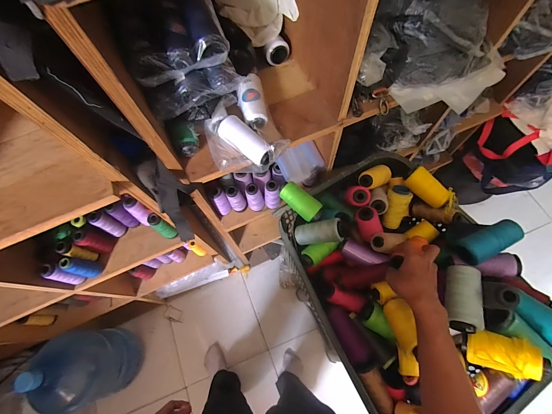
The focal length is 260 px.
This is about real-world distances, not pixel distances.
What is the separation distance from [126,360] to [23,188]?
86.9cm

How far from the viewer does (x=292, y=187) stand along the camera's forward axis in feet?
2.043

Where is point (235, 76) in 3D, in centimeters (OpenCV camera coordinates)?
(-6.7, -21.5, 43.7)

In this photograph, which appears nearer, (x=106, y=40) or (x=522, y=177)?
(x=106, y=40)

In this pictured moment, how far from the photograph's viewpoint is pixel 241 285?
1.327 meters

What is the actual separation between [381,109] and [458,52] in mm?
167

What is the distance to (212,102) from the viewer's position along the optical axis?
0.474 m

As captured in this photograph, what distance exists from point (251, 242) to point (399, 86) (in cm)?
73.6

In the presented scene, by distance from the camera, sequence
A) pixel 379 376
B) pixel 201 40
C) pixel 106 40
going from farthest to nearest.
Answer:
pixel 379 376, pixel 201 40, pixel 106 40

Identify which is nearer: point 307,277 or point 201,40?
point 201,40

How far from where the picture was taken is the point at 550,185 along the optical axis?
5.016ft

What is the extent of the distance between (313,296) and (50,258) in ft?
2.048

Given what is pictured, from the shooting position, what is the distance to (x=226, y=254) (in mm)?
1185

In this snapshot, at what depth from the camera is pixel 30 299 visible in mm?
725

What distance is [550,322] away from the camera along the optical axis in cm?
45.9

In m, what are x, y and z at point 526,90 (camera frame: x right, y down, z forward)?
(0.776, -0.359, 0.824)

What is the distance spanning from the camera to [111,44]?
1.108ft

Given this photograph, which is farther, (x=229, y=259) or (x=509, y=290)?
(x=229, y=259)

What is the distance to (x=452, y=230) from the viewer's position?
59.3 cm

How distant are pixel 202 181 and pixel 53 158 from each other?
0.284 meters

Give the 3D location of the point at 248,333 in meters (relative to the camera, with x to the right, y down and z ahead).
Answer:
(-0.131, 0.601, 1.256)

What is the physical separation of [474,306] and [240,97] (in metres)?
0.563

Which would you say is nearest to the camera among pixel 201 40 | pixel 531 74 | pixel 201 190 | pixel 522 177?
pixel 201 40
